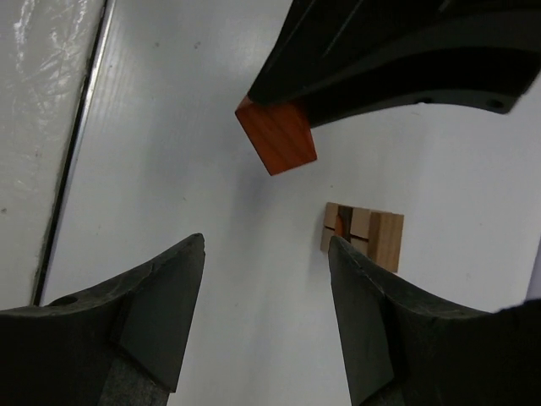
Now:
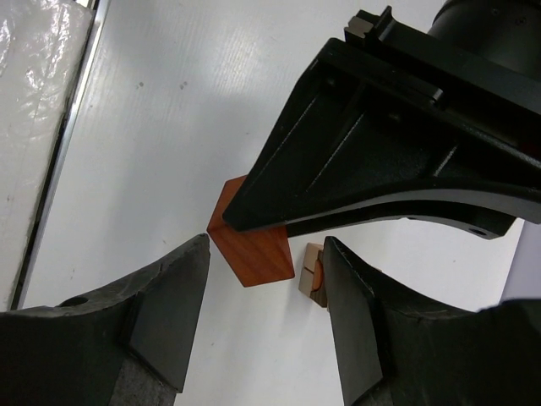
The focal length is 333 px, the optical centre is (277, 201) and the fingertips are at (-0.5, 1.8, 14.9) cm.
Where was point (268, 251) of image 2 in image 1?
[290, 130]
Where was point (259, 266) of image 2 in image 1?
[283, 149]
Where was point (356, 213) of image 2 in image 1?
[371, 89]
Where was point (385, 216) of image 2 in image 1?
[399, 97]
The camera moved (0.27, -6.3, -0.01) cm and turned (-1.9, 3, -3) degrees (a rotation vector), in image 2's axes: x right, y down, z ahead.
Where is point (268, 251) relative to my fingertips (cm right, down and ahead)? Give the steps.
Match in image 1: (290, 130)
Lens distortion: small
With the camera's turn undone = (290, 130) rotated by (1.9, -3, 3) degrees = (277, 119)
Shift in y = 119 - 251 = -132 px
Pixels from centre = 119 - 201 = -82 px
Depth = (focal length · move down - pixels from centre · move ahead) / shift = (333 · (-6.3) - (-82) · (-0.01)) / (-132) = (-2097.9 - 0.82) / (-132) = -2098.72 / (-132) = 15.9 cm
Right of the camera = (x - centre x) · depth / focal length = (268 - 277) · 15.9 / 333 = -0.4 cm
Down from the camera = (y - centre y) · depth / focal length = (251 - 201) · 15.9 / 333 = 2.4 cm
From the fingertips = (right, down, depth) - fingertips = (-0.4, 2.4, 15.9) - (-0.5, 1.8, 14.9) = (0.1, 0.6, 1.0) cm
Would the fingertips close on that exact spot? maybe
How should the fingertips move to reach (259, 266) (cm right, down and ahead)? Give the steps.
Match in image 1: (283, 149)
Lens distortion: small
With the camera's turn undone = (283, 149) rotated by (1.9, -3, 3) degrees = (269, 138)
Shift in y = 138 - 266 = -128 px
Pixels from centre = 138 - 201 = -63 px
Depth = (focal length · move down - pixels from centre · move ahead) / shift = (333 · (-6.3) - (-63) · (-0.01)) / (-128) = (-2097.9 - 0.63) / (-128) = -2098.53 / (-128) = 16.4 cm
Right of the camera = (x - centre x) · depth / focal length = (259 - 277) · 16.4 / 333 = -0.9 cm
Down from the camera = (y - centre y) · depth / focal length = (266 - 201) · 16.4 / 333 = 3.2 cm
From the fingertips = (right, down, depth) - fingertips = (-0.9, 3.2, 16.4) - (-0.5, 1.8, 14.9) = (-0.4, 1.4, 1.5) cm
Would the fingertips close on that exact spot? no
